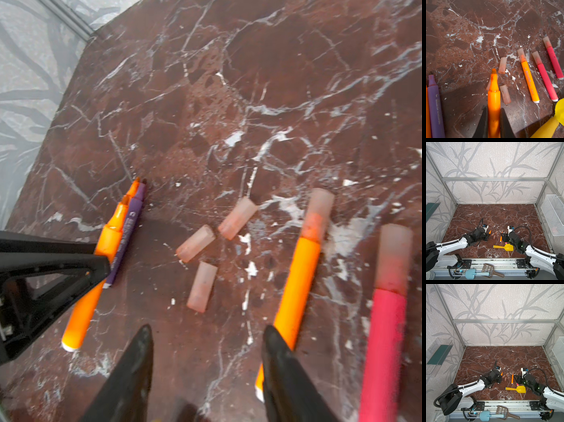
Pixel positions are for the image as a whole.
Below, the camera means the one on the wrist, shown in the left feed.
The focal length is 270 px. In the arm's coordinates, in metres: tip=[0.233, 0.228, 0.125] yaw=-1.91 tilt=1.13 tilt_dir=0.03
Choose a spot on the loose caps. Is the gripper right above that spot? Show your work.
Loose caps: at (202, 285)
Where the gripper would land: (310, 345)
Gap right in the picture ~ -0.076 m
Gap up in the picture ~ 0.041 m
Picture right, in the arm's axes = (cos(yaw), sin(yaw)) = (cos(-1.91), sin(-1.91)) = (-0.333, -0.943)
Picture up, in the arm's axes = (-sin(yaw), cos(yaw)) = (0.943, -0.333)
Move = gap right * picture right + gap up * picture up = -0.076 * (-0.333, -0.943) + 0.041 * (0.943, -0.333) = (0.064, 0.058) m
Target = tip + move = (0.233, 0.228) + (0.064, 0.058) = (0.297, 0.286) m
Length of the move = sqrt(0.064**2 + 0.058**2) = 0.086 m
Lined up (within 0.02 m)? 0.086 >= 0.02, so no
